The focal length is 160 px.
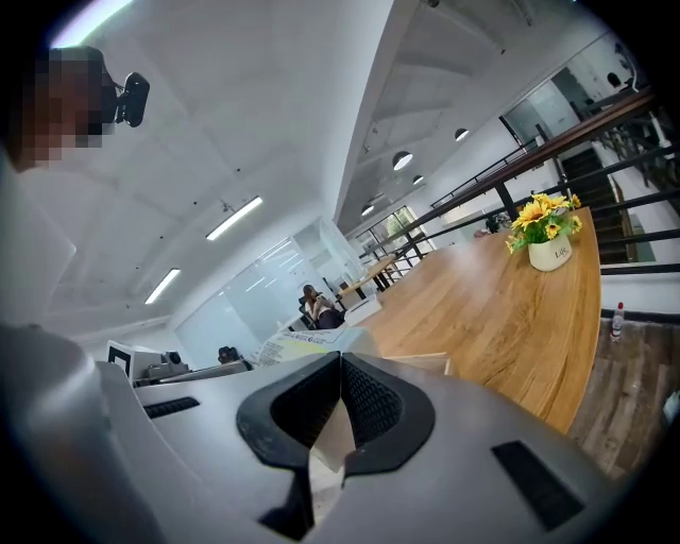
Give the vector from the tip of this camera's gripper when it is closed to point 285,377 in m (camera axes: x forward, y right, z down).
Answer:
(-0.036, -0.021, 0.000)

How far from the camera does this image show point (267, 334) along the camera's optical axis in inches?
134.62

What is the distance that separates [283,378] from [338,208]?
3.537 meters

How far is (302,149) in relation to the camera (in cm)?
257.2

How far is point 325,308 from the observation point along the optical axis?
8.005 feet

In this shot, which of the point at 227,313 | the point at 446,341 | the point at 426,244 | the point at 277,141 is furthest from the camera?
the point at 426,244

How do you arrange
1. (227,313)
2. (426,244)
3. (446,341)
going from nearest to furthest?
1. (446,341)
2. (227,313)
3. (426,244)

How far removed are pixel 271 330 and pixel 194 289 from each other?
7.311 feet

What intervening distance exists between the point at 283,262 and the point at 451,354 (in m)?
3.640

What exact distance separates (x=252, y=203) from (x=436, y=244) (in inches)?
203.45

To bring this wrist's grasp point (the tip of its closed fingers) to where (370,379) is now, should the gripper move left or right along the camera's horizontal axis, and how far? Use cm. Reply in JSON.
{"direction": "right", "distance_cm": 2.2}

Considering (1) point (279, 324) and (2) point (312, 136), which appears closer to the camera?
(2) point (312, 136)

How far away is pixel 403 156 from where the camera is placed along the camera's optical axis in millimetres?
2715

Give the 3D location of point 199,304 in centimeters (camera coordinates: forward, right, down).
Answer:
(315.7, -349.1, 75.5)

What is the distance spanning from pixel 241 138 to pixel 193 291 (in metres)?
3.566

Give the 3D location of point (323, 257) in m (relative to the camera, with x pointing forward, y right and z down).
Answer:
(3.847, -0.425, -0.389)

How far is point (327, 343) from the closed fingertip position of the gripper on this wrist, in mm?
22

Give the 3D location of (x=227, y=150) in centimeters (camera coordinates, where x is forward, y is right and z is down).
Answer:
(187.2, -181.4, -198.1)

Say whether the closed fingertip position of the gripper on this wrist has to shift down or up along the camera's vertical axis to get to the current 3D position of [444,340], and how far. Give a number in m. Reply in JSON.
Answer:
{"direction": "down", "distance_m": 0.118}

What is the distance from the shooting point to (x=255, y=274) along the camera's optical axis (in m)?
3.451

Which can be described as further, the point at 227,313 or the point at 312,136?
the point at 227,313

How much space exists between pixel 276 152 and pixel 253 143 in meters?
0.531

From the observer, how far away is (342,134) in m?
1.502

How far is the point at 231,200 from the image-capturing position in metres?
2.777

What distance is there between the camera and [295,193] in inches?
138.05

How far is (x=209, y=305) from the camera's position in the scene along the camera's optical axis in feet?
10.690

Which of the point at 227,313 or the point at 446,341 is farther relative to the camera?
the point at 227,313
